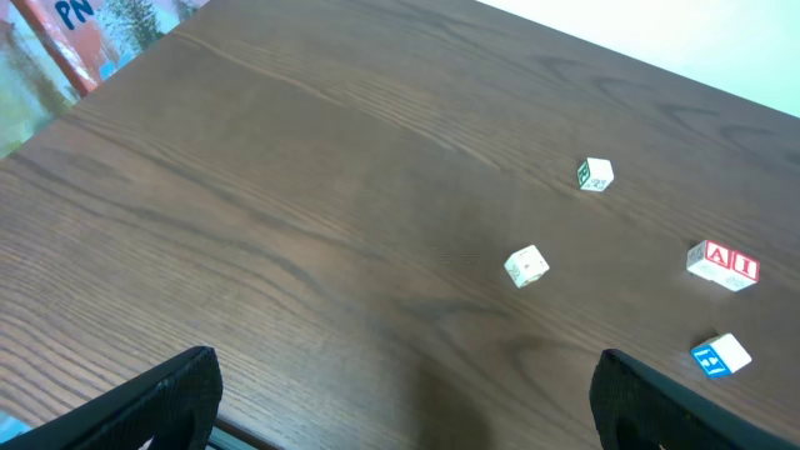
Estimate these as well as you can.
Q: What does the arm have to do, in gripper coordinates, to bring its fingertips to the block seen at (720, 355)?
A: 313 mm to the right, 218 mm down, 229 mm forward
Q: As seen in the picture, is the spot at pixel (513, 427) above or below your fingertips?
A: below
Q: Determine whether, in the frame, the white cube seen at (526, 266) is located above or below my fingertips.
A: above
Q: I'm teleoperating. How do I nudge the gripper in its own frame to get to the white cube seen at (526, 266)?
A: 130 mm to the right, 155 mm down, 293 mm forward
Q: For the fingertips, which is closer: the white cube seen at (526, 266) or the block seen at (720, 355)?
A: white cube
